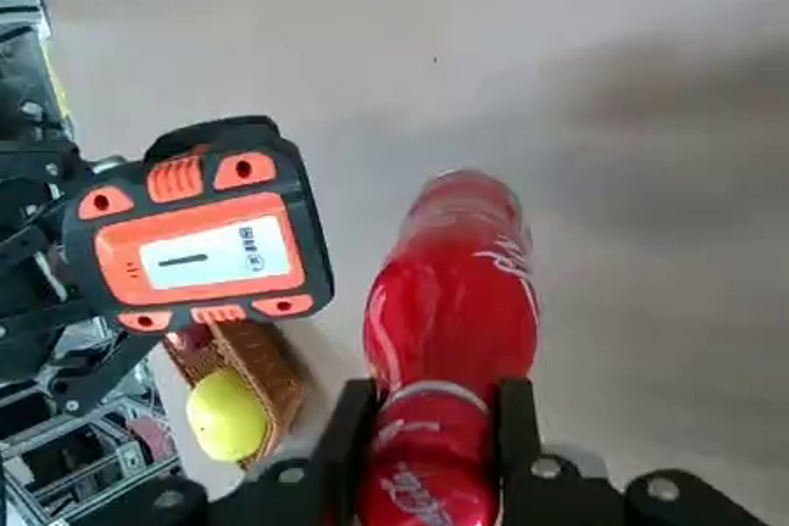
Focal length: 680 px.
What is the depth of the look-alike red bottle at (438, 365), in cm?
16.7
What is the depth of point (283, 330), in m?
0.84
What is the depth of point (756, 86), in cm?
37.3
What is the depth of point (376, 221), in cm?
64.8
